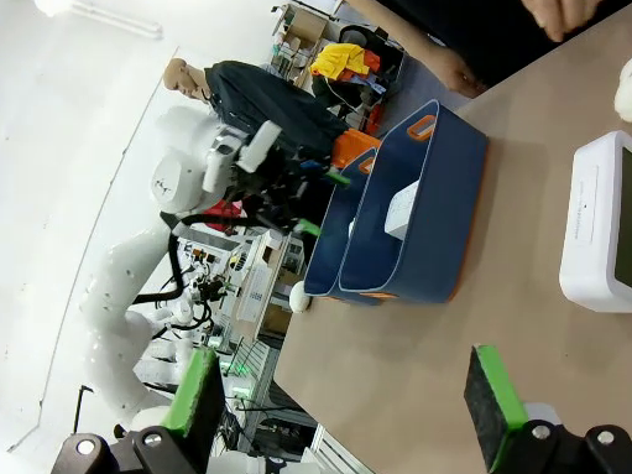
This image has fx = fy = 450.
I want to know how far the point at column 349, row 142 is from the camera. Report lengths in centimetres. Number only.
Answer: 230
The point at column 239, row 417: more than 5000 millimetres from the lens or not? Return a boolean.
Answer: False
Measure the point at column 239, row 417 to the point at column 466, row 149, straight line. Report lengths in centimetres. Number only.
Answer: 196
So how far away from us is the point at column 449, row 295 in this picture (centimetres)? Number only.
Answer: 56
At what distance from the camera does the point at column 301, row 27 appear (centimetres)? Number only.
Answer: 434
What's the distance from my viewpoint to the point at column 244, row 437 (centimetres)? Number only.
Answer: 209
